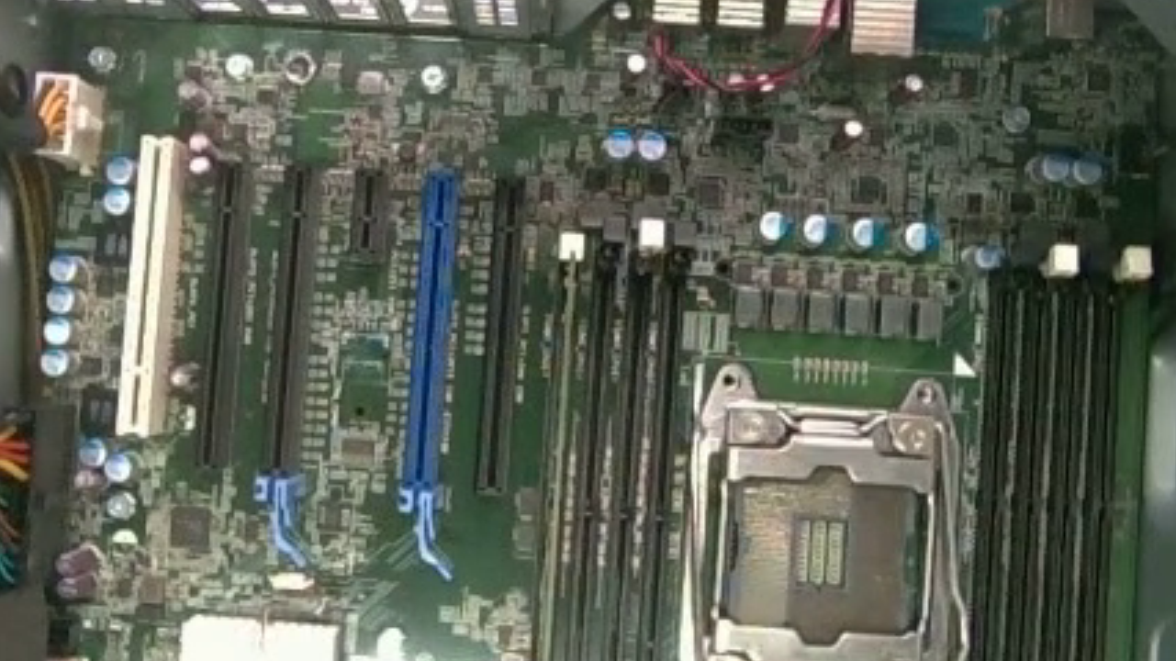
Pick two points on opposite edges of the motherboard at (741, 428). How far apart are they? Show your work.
Physical span: about 30.7 cm
Opposite edges: (79, 403), (1139, 444)
Span in pixels = sqrt((1139 - 79)^2 + (444 - 403)^2) = 1061 px
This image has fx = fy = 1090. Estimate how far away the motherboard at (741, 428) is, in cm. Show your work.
Depth = focal length * physical span / span in pixels = 1090 * 30.7 / 1061 = 31.5 cm
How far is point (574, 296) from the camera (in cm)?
31.6
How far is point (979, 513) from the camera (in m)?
0.31
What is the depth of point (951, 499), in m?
0.31
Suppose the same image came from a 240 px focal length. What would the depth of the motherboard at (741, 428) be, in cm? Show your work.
Depth = focal length * physical span / span in pixels = 240 * 30.7 / 1061 = 6.9 cm
